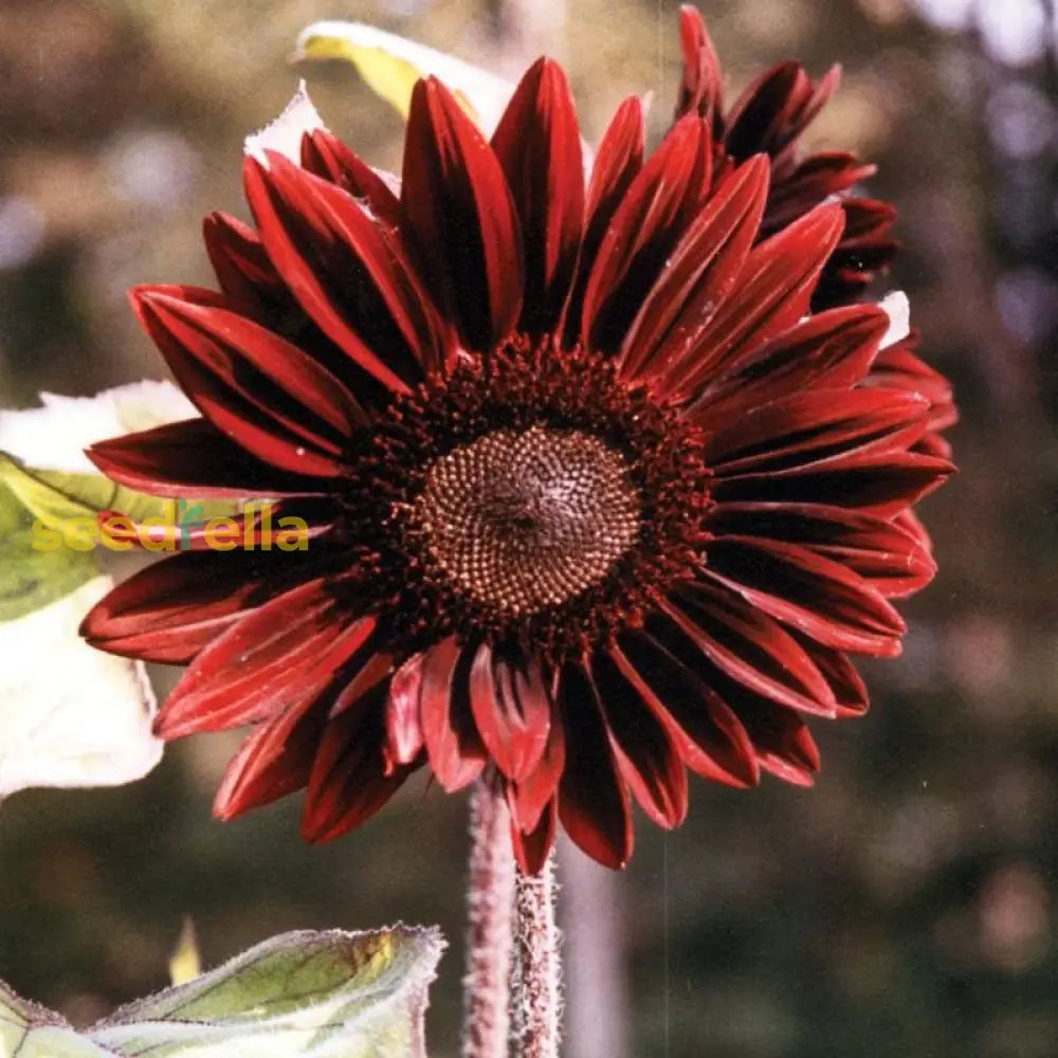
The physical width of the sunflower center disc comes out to 42 mm.
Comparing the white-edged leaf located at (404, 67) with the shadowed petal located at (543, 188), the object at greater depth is the white-edged leaf.
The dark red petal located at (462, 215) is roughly 18 mm across.
